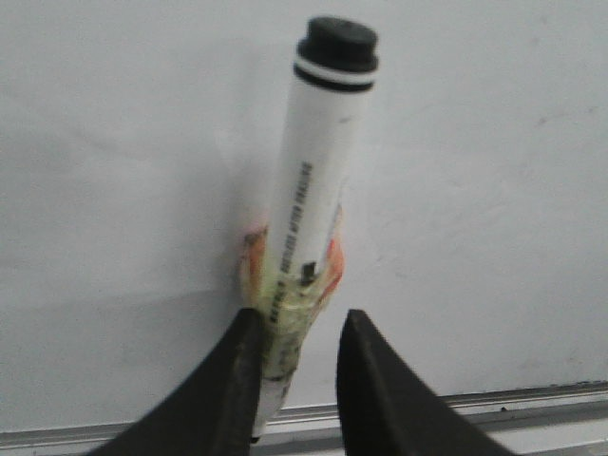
* **sensor-to-point at (281, 36) distance (mm):** 102
* **sensor-to-point at (300, 299) distance (mm):** 114
* **sensor-to-point at (186, 77) distance (mm):** 103
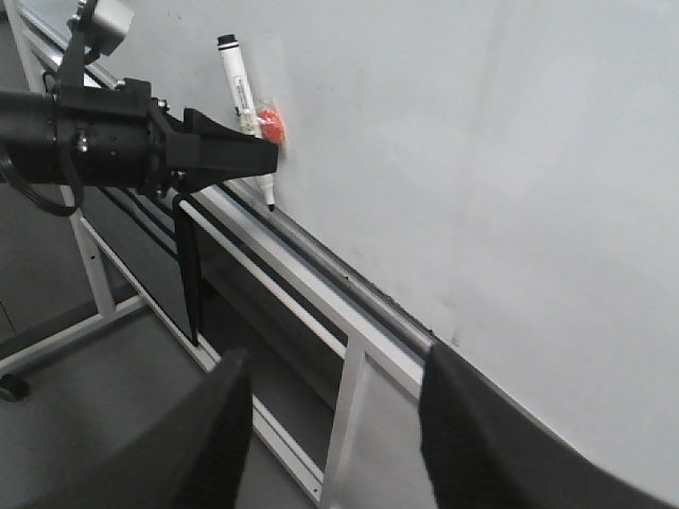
* **sensor-to-point at (94, 51) distance (mm):** 323
* **sensor-to-point at (236, 471) distance (mm):** 97
* **sensor-to-point at (28, 263) distance (mm):** 1035
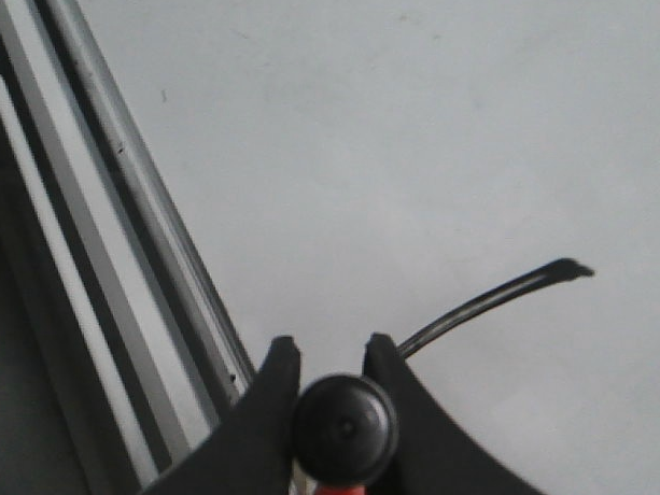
* **sensor-to-point at (379, 330) distance (mm):** 237
* **sensor-to-point at (378, 169) distance (mm):** 249
* **sensor-to-point at (510, 192) distance (mm):** 224
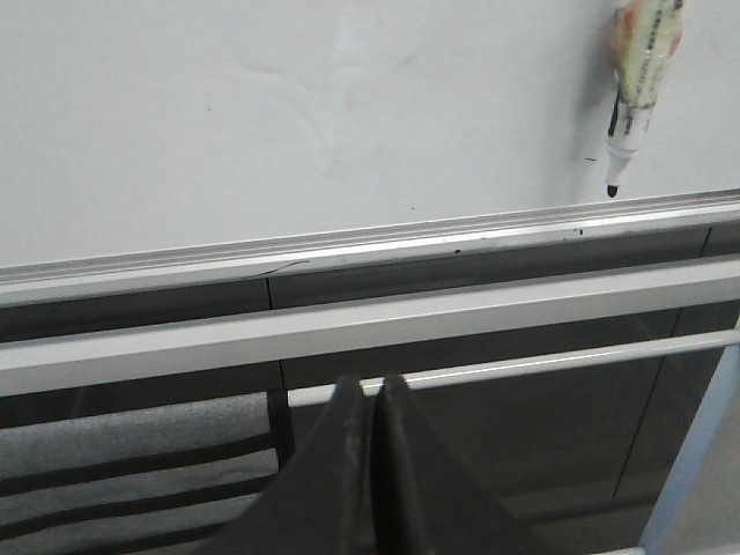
* **sensor-to-point at (17, 311) distance (mm):** 268
* **sensor-to-point at (208, 325) distance (mm):** 293
* **sensor-to-point at (494, 58) distance (mm):** 233
